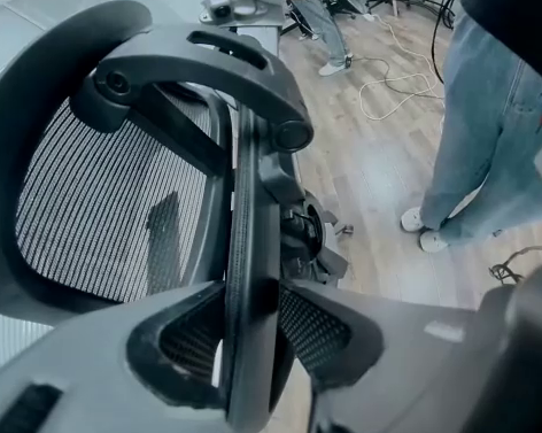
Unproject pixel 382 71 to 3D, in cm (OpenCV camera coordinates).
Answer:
(101.5, -119.2, 108.8)

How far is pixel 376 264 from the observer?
2.853ft

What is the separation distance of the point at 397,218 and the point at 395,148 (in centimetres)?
44.8

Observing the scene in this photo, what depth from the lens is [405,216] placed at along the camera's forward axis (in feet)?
2.778

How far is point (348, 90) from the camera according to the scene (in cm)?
121.8

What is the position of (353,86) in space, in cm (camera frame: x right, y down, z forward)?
(74.1, -107.7, 120.3)

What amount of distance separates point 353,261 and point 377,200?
37.1 cm

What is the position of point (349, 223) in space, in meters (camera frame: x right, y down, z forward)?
(0.462, 0.045, 0.999)

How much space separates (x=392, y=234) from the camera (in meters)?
0.868

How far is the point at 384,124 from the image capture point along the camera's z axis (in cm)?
101.7

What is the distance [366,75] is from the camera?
45.64 inches

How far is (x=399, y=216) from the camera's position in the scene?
2.866 feet

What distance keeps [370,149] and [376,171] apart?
16.5 centimetres

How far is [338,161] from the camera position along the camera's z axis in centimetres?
112.6

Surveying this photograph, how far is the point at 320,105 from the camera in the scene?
1.313 m
